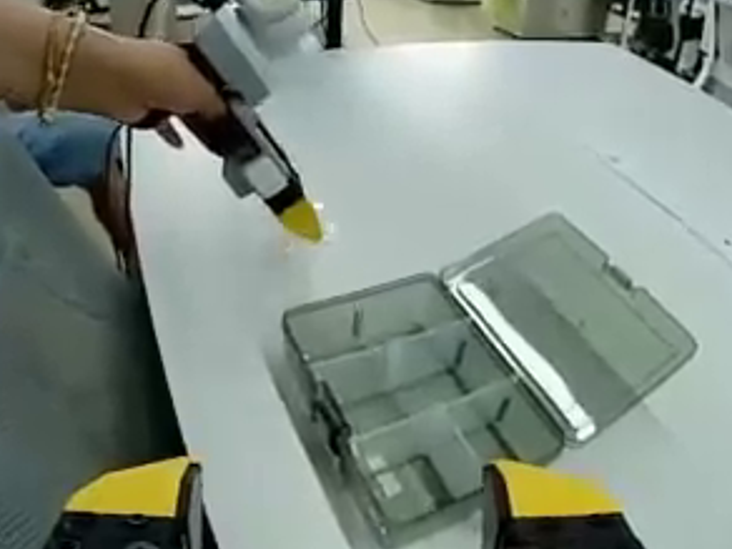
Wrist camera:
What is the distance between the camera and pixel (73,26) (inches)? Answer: 9.6 inches
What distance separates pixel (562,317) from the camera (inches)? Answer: 13.9 inches
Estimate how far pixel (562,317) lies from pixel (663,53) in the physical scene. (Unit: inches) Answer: 177.7 inches
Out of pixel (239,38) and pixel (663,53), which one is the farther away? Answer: Pixel (663,53)
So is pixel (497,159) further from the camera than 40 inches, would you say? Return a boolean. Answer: False
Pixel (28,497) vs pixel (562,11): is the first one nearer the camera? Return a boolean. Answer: True
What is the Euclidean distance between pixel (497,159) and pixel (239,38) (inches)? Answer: 16.3 inches
